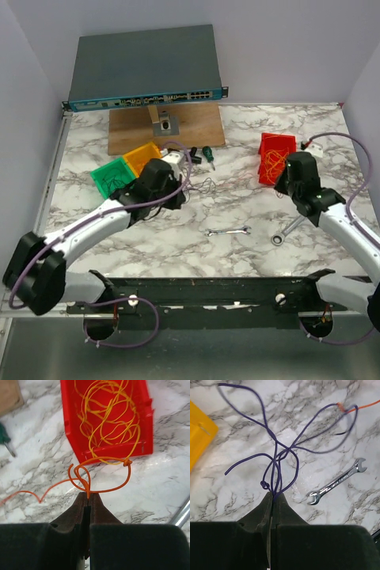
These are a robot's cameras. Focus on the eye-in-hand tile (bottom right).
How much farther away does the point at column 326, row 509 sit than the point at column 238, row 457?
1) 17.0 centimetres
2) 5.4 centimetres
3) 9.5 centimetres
2
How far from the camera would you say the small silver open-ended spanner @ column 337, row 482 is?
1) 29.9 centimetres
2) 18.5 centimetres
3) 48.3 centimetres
1
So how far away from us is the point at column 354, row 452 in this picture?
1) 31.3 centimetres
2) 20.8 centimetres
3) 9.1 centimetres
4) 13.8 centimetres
1
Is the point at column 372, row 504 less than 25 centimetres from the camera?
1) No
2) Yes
1
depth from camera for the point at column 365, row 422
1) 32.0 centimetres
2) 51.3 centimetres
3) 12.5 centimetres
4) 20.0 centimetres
1
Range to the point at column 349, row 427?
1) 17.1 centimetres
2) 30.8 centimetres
2
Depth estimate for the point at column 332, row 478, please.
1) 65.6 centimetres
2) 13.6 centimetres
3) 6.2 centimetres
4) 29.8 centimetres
4
